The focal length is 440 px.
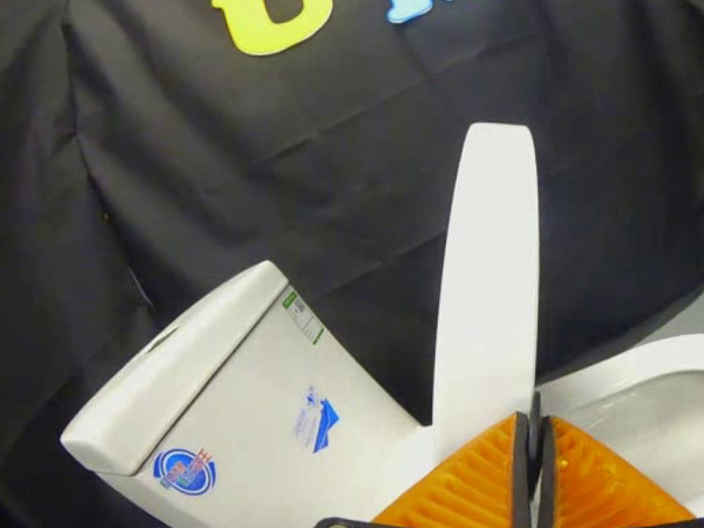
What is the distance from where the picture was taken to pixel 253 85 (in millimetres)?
1066

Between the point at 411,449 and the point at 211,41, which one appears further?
the point at 211,41

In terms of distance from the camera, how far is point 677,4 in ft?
2.397

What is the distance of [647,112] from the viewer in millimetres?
940

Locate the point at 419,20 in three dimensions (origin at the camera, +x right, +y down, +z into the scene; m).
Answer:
(0.115, -0.718, 0.970)

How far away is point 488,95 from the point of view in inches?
39.50

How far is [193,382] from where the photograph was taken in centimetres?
33.5

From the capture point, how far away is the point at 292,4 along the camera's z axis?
1.004m

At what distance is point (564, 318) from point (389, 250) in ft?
1.835

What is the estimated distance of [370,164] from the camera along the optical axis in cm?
109.3

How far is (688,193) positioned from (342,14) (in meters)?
1.197

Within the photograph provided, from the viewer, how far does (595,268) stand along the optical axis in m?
1.111

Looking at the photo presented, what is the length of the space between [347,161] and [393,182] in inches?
5.38

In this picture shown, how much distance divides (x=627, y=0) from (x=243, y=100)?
1.125 meters

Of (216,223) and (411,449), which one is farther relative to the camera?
(216,223)

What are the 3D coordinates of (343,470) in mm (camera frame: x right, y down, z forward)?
(-33, 242, 410)

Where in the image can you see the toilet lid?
[488, 268]

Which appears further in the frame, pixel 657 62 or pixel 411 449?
pixel 657 62
